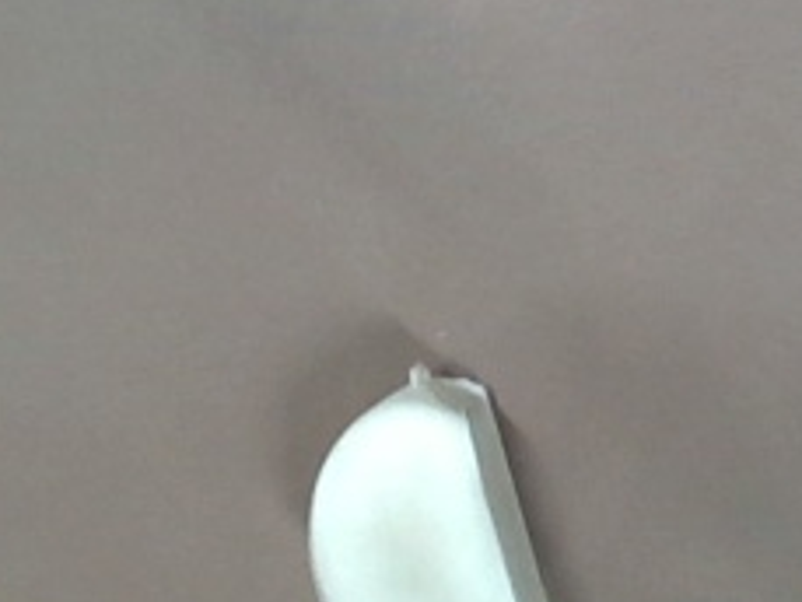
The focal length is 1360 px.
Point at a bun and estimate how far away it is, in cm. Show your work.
Position in the image: (422, 540)
Edge pixels: (313, 569), (518, 511)
Apparent size = sqrt((518 - 313)^2 + (569 - 511)^2) = 213 px
Real size: about 4.6 cm
Distance from the camera = focal length * real size / apparent size = 1360 * 4.6 / 213 = 29.4 cm
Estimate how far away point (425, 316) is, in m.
0.315
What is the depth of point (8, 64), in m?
0.324
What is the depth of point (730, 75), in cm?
29.9
